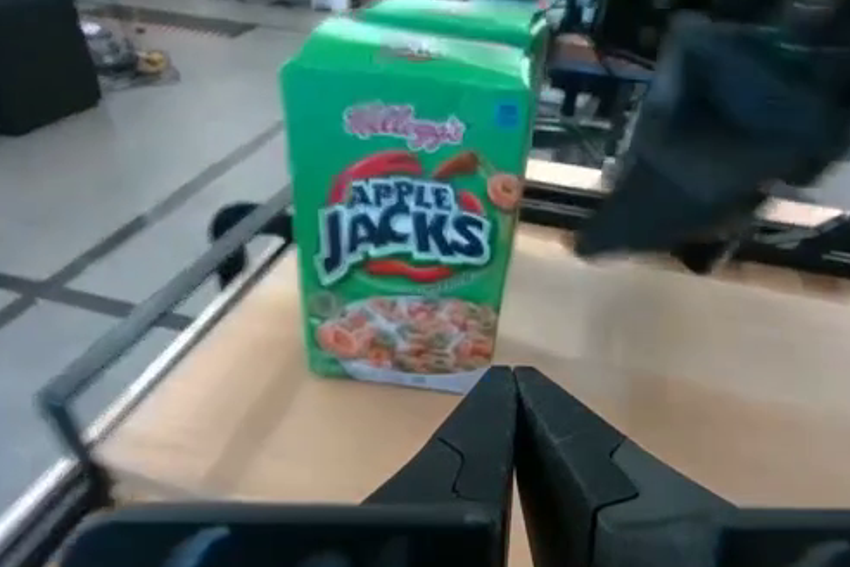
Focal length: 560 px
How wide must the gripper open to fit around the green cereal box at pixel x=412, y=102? That'd be about 3.1 in.
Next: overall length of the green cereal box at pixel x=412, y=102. I'd guess 5.1 in.
